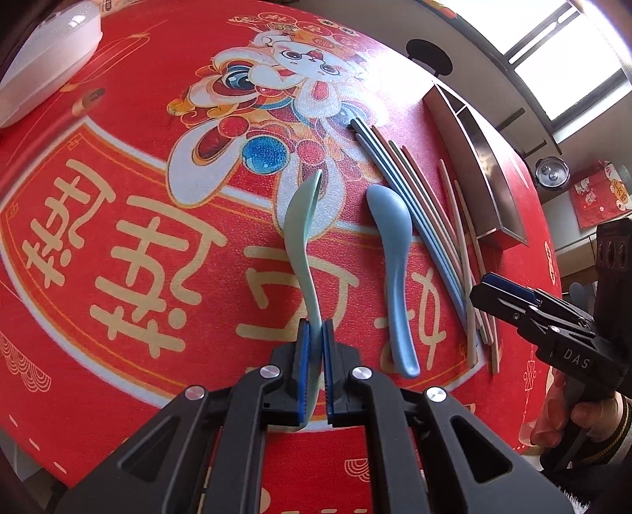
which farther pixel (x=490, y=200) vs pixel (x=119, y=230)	Pixel (x=490, y=200).
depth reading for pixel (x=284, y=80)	20 cm.
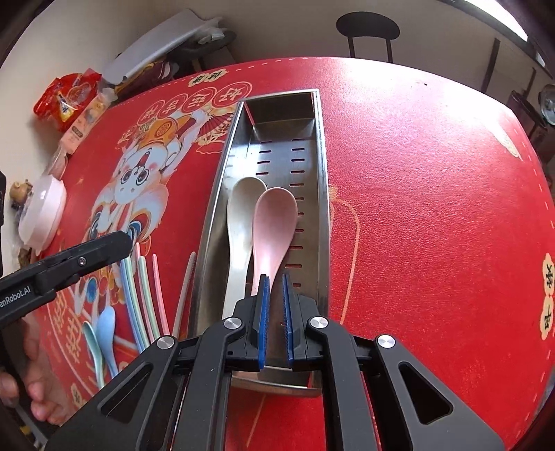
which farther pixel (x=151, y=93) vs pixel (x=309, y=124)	Pixel (x=151, y=93).
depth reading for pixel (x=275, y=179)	21 cm.
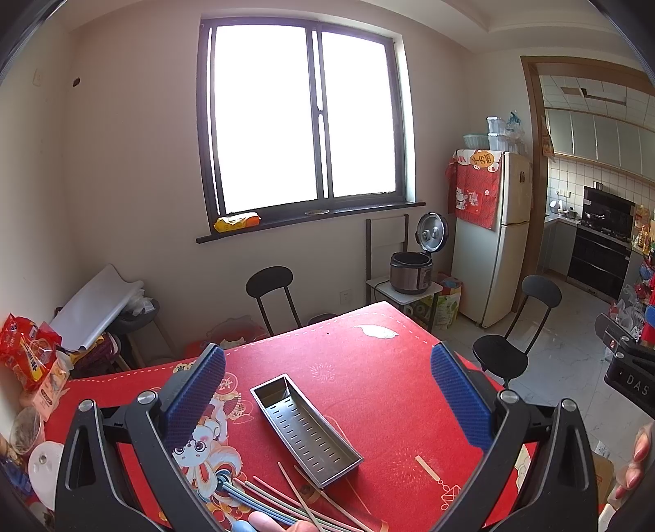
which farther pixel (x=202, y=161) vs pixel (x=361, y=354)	Pixel (x=202, y=161).
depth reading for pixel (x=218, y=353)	11 cm.
